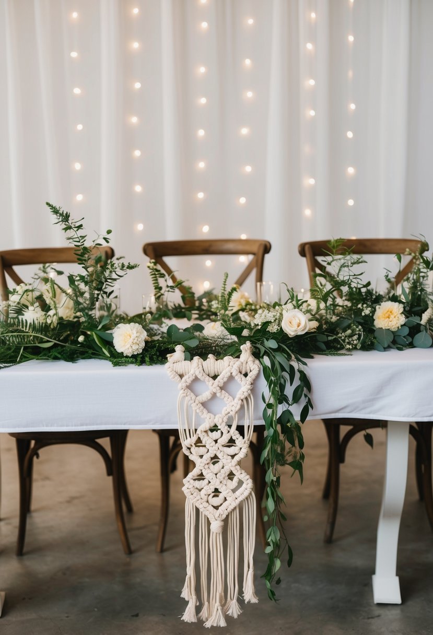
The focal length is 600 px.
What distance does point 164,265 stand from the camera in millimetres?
2727

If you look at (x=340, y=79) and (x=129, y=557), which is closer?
(x=129, y=557)

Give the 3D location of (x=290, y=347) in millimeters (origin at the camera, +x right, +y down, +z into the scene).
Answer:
(188, 76, 1541)

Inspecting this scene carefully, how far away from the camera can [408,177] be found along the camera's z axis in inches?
156

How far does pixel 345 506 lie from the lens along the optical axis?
8.11ft

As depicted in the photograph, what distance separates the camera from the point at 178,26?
3.60 metres

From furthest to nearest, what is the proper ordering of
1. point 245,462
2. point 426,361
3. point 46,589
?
1. point 245,462
2. point 46,589
3. point 426,361

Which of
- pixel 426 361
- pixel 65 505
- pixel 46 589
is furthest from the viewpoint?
pixel 65 505

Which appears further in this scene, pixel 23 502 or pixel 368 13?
pixel 368 13

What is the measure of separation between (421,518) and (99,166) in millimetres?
2673

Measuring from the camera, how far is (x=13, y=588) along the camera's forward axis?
1923 millimetres

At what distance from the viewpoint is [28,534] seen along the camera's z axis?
2.28 meters

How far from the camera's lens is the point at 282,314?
5.24 ft

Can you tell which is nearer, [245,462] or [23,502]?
[23,502]

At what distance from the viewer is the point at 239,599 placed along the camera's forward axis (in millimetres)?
1870

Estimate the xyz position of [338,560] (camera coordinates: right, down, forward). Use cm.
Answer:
(42, 83, 206)

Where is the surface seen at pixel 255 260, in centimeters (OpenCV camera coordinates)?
(17, -25, 267)

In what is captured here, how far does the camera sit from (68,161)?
3695 millimetres

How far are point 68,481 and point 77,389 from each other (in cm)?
146

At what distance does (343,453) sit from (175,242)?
1.24 metres

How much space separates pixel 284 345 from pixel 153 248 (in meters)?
1.37

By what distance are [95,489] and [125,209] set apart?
1743 mm

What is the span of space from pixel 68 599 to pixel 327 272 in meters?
1.28
